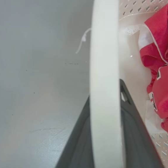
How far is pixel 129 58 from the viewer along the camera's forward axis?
17.4cm

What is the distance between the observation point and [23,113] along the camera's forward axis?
8.69 inches

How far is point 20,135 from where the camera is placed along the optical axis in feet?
0.744

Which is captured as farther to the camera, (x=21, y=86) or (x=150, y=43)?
(x=21, y=86)

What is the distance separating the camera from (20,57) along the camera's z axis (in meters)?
0.206

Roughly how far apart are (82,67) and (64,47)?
0.038 m

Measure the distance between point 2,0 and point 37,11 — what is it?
0.045 meters

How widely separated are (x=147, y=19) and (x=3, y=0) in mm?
183

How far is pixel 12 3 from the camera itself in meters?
0.193

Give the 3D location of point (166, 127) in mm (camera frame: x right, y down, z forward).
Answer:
(93, 49, 153)

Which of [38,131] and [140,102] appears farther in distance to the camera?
[38,131]

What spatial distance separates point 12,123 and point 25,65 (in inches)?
3.37

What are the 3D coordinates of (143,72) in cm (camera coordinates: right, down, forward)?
(7.4, -1.4, 17.3)

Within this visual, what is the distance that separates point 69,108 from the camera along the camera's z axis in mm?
222

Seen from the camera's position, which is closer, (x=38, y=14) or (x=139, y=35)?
(x=139, y=35)

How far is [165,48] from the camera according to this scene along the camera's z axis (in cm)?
13.7

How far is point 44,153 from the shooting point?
0.234 m
